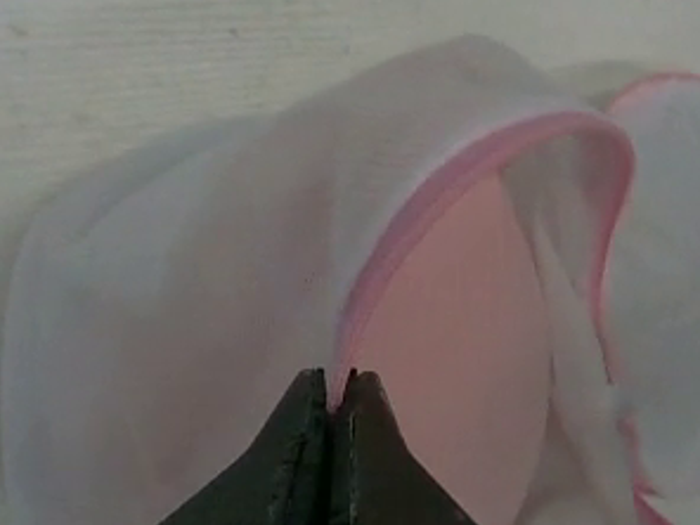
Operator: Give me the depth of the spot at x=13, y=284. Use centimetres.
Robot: 26.5 cm
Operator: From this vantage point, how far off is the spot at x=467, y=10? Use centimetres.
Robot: 32.3 cm
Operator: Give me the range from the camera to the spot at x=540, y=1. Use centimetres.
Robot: 33.6 cm
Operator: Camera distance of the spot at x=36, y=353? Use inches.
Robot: 10.4 in
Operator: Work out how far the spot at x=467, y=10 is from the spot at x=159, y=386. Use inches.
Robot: 6.6 in
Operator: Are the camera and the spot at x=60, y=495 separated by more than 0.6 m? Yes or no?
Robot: no
